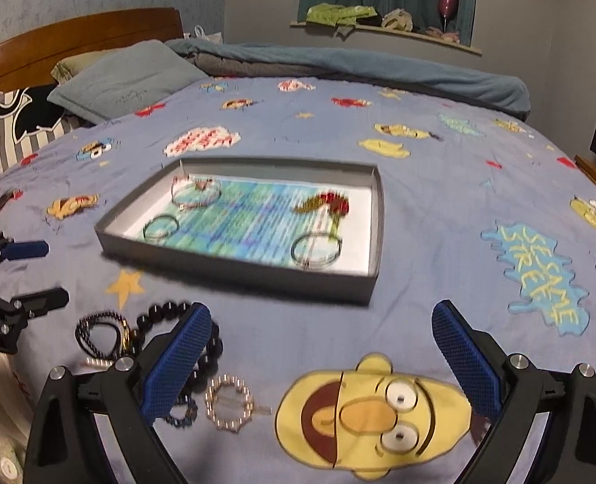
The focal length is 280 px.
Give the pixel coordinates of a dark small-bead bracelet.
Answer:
(101, 332)

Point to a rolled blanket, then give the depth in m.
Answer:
(367, 66), 0.996 m

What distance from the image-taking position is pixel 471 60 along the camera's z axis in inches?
60.78

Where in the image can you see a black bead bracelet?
(215, 346)

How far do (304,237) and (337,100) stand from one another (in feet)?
2.174

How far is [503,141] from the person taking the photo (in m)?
0.547

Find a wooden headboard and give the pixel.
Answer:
(76,39)

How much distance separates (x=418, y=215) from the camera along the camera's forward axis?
0.296m

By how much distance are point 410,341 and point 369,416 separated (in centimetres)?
6.0

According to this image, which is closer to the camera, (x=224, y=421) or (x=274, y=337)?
(x=224, y=421)

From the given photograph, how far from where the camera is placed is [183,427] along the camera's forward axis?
147 mm

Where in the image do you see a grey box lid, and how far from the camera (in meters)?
[242,265], 0.204 meters

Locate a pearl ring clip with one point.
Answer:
[228, 402]

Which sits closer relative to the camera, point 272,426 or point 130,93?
point 272,426

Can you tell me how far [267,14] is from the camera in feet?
5.798

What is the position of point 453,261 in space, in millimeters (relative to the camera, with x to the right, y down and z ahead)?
(150, 20, 237)

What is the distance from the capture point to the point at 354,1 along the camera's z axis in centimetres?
189.6

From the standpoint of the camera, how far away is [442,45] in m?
1.566

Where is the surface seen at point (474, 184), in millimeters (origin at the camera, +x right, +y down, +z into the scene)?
(272, -87, 358)

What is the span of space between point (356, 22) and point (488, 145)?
1900 mm

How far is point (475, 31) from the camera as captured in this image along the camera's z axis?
1.364 metres

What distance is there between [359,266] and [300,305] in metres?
0.066

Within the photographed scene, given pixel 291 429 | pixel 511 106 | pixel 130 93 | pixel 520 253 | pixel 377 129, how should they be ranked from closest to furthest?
pixel 291 429 → pixel 520 253 → pixel 377 129 → pixel 130 93 → pixel 511 106
